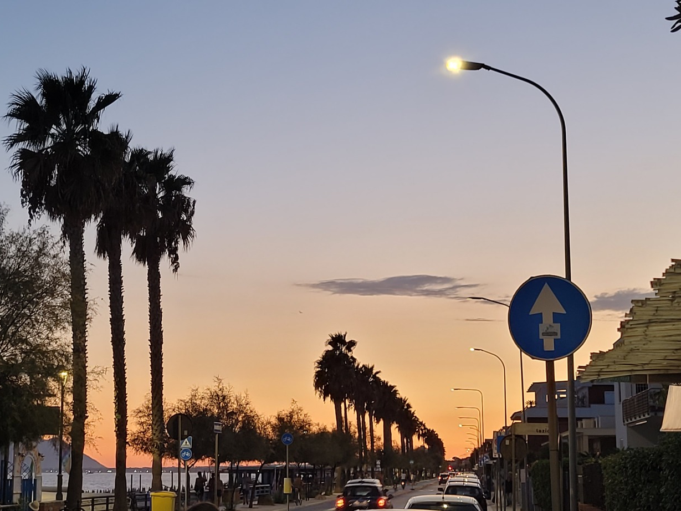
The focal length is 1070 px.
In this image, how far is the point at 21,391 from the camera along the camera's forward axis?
30.4 meters

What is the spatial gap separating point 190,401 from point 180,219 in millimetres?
28365

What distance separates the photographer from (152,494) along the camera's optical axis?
24992mm

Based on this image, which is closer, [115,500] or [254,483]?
[115,500]

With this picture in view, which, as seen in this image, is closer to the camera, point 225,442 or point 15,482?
point 15,482

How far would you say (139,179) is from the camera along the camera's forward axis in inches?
1628

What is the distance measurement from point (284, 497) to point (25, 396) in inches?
1483

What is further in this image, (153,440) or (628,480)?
(153,440)

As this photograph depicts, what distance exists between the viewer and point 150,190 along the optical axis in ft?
140

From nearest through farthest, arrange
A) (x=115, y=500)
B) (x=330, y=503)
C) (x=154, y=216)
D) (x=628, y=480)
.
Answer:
(x=628, y=480) < (x=115, y=500) < (x=154, y=216) < (x=330, y=503)

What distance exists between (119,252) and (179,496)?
36.0ft

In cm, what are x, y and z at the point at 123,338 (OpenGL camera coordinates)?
(-795, -305, -3870)

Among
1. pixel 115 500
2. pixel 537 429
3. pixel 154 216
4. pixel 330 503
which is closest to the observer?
pixel 537 429

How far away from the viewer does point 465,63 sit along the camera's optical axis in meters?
16.0

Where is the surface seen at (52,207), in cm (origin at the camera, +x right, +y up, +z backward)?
(-990, 167, -3624)

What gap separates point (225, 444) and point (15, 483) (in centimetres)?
2886

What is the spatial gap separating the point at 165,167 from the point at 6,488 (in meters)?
14.3

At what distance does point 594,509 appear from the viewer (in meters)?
30.2

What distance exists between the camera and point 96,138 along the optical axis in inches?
1433

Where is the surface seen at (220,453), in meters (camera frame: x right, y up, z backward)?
(-7.58, -12.50, -67.18)

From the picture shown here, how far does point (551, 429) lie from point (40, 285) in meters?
23.8

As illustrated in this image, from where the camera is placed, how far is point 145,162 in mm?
42769

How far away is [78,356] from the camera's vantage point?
33679 mm
